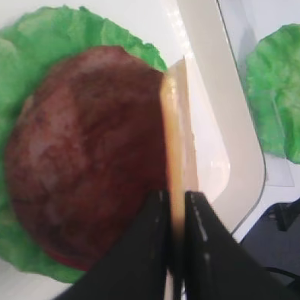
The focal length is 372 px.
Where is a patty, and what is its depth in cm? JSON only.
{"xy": [81, 151], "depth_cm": 14.3}
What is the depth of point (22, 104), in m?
0.15
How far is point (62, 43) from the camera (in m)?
0.16
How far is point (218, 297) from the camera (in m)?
0.06
